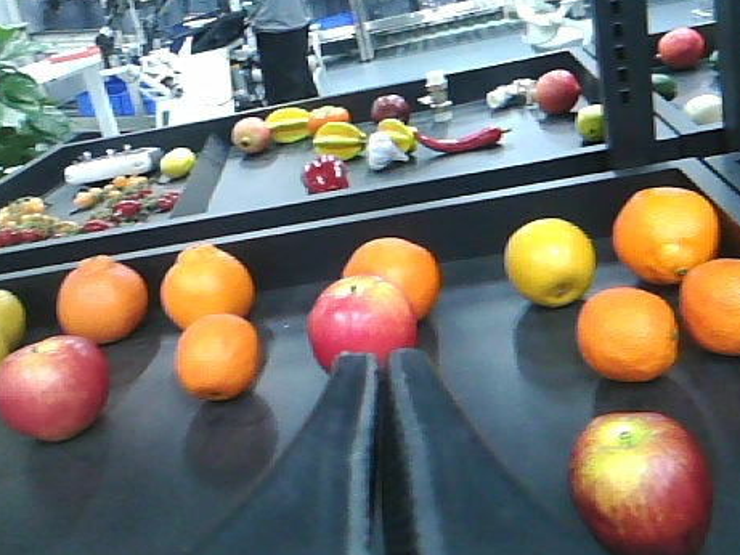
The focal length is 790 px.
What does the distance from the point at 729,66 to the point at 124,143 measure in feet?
4.23

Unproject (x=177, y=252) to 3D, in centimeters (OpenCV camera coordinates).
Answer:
(-22.9, -3.0, 94.5)

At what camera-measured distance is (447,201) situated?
2.989 feet

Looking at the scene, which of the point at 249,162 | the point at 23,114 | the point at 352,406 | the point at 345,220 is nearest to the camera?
the point at 352,406

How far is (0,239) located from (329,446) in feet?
4.54

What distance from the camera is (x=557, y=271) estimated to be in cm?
72.8

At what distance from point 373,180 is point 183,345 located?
622 mm

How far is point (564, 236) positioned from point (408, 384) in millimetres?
654

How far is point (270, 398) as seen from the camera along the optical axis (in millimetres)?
725

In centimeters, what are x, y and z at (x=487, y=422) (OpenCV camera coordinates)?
(9.0, 11.2, 62.3)

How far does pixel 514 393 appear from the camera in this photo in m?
0.65

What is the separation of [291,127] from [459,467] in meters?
1.58

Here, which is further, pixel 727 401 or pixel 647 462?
pixel 727 401

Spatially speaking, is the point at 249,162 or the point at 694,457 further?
the point at 249,162

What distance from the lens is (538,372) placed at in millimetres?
670

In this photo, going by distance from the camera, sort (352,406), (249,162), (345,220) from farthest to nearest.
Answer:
(249,162) → (345,220) → (352,406)

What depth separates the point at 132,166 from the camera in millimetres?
1578

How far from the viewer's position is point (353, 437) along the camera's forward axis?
0.09 m

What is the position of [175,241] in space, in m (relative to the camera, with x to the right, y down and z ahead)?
(-0.255, -0.047, 1.044)

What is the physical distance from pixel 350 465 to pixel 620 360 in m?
0.55

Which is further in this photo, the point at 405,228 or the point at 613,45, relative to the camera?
the point at 405,228

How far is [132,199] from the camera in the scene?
4.557ft

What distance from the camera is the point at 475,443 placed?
9.2cm
